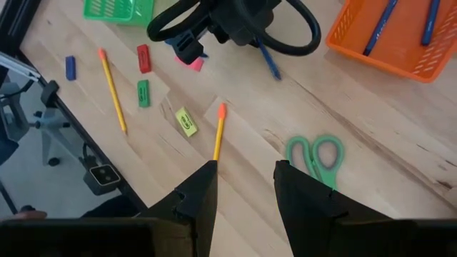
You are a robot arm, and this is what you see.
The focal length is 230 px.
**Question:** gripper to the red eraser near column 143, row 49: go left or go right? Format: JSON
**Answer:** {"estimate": "left"}

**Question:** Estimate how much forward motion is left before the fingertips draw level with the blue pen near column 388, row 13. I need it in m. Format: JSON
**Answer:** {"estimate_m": 0.217}

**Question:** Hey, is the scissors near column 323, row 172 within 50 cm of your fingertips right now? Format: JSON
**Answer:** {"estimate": true}

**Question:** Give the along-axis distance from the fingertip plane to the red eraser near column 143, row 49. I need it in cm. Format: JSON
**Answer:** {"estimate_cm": 34.5}

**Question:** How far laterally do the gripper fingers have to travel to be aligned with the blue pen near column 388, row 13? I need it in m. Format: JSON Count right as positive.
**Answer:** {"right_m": 0.186}

